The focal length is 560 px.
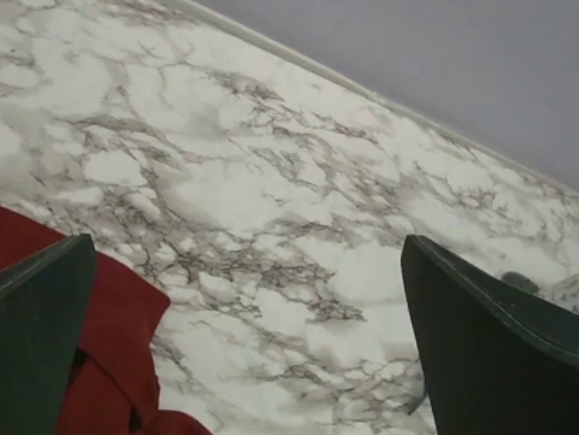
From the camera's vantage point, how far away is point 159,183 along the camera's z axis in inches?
20.77

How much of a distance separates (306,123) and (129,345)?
403 mm

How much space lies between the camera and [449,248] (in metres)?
0.705

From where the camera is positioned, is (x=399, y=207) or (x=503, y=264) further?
(x=503, y=264)

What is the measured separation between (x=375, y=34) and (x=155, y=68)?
29.5 centimetres

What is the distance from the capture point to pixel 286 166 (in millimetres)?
625

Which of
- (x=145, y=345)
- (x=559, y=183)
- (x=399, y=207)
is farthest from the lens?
(x=559, y=183)

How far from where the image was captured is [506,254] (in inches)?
29.86

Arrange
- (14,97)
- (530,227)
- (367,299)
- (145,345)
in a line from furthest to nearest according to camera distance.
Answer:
(530,227) → (367,299) → (14,97) → (145,345)

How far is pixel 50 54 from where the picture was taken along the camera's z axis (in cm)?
53.0

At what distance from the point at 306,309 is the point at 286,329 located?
0.107 ft

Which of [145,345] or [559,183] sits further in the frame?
[559,183]

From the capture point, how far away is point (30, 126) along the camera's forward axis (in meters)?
0.485

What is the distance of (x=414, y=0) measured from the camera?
664 millimetres

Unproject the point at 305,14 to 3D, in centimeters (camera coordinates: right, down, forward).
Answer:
(2.0, -25.8, 69.1)

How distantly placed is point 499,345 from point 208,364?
40.7 cm

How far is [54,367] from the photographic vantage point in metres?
0.125

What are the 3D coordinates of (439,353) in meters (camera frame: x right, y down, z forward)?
(0.033, 0.029, 0.124)

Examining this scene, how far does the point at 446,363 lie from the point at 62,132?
1.520 feet

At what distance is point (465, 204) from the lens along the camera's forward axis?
76.4cm

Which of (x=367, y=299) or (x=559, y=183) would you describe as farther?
(x=559, y=183)

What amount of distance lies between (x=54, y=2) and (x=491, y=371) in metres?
0.602

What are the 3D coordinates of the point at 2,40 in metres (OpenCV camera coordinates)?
(-0.276, -0.170, 0.509)
